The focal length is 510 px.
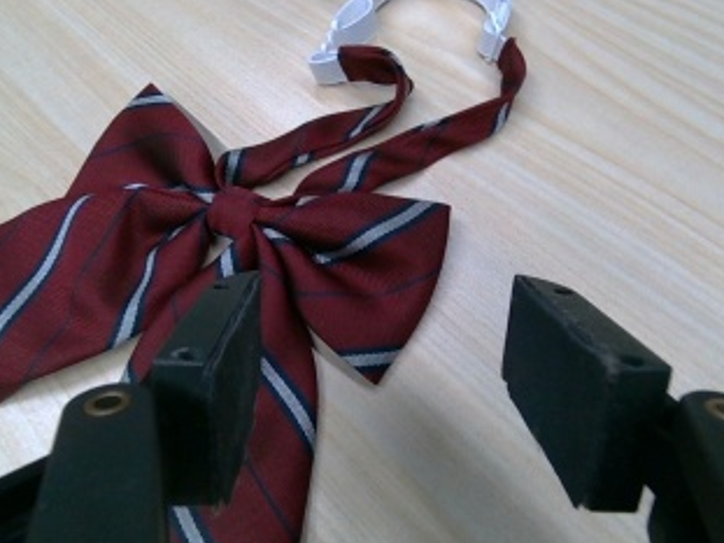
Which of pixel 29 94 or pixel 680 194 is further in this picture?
pixel 29 94

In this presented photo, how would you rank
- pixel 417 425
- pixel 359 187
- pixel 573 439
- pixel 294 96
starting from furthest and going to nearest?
1. pixel 294 96
2. pixel 359 187
3. pixel 417 425
4. pixel 573 439

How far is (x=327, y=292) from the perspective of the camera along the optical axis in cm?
15.0

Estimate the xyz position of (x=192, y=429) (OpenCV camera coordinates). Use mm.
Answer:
(-23, 22, 68)

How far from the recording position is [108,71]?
198 mm

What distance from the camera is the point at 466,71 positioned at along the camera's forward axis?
0.192 meters

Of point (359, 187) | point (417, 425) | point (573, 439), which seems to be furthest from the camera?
point (359, 187)

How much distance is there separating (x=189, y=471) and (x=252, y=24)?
0.188 meters

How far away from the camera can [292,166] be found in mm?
175

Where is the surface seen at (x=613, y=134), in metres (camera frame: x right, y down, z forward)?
(0.087, -0.048, 0.179)

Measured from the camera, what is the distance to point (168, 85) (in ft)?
0.638

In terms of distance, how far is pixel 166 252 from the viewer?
157mm

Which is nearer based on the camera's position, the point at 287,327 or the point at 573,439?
the point at 573,439

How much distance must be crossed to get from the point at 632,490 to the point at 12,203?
0.663ft

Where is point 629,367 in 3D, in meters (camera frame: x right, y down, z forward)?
(0.036, 0.013, 0.069)

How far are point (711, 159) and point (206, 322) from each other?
17.6 cm

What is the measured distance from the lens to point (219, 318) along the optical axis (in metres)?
0.081

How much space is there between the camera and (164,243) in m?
0.160

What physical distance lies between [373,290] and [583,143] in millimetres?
92

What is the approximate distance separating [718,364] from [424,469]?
0.089 meters

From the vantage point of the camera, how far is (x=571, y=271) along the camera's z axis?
0.161 m

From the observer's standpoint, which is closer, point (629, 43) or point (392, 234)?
point (392, 234)

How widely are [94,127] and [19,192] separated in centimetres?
3.6
